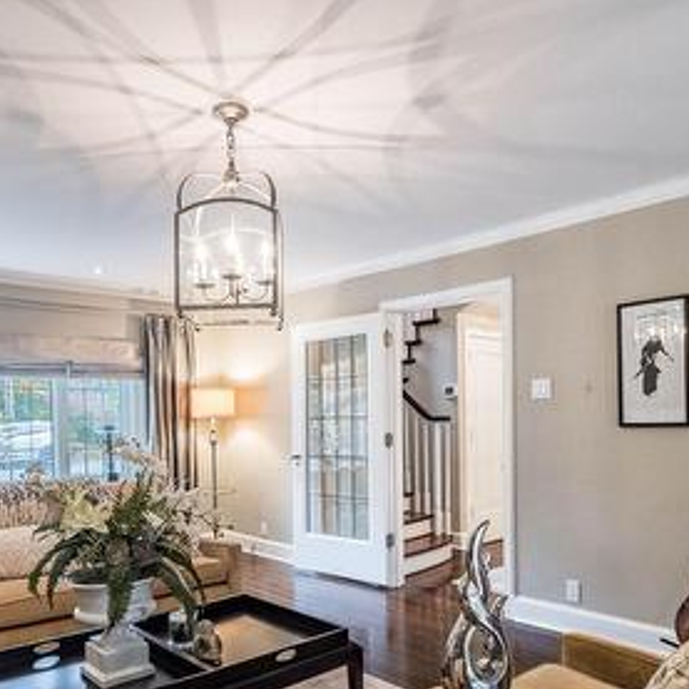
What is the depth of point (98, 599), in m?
2.090
